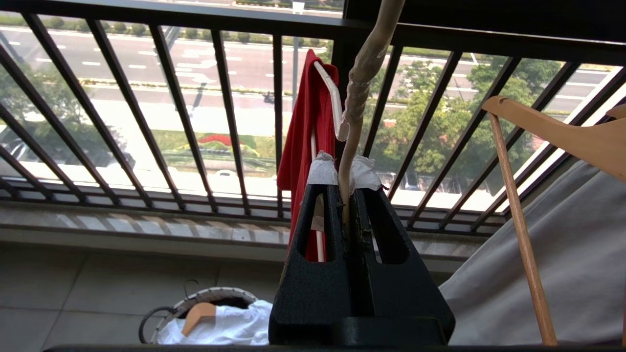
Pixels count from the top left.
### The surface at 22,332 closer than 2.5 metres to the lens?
yep

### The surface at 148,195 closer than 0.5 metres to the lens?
nope

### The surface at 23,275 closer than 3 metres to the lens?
yep

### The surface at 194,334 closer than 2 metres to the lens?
yep

